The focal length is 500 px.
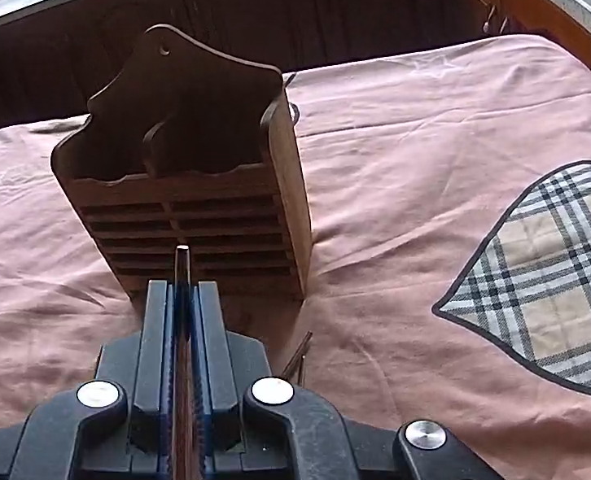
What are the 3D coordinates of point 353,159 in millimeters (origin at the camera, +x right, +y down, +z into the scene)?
(54, -71, 450)

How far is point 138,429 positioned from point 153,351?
0.066ft

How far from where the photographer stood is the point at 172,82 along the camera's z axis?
0.31 meters

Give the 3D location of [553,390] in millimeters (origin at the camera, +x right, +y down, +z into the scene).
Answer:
(155, 91, 257)

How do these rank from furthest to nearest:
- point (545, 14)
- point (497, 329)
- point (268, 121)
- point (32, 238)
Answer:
point (545, 14) > point (32, 238) > point (497, 329) > point (268, 121)

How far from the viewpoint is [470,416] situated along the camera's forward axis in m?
0.26

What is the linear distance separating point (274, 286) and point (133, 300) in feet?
0.38

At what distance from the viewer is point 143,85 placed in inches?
12.21

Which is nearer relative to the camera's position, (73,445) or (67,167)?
(73,445)

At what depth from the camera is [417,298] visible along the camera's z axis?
33.1cm

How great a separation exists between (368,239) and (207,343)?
289 mm

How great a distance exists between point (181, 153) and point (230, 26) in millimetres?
1130

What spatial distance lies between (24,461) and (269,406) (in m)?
0.04

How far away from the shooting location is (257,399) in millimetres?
84

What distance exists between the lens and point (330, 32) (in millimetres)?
1303

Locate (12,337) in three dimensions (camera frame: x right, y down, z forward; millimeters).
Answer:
(-222, 86, 354)

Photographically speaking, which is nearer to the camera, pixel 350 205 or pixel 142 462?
pixel 142 462

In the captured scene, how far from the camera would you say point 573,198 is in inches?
13.75

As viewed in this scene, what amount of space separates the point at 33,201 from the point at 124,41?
3.251 ft

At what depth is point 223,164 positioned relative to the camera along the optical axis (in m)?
0.32

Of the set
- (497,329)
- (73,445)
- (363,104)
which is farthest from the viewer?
(363,104)

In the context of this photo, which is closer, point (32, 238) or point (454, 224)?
point (454, 224)

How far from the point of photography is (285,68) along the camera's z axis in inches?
54.44
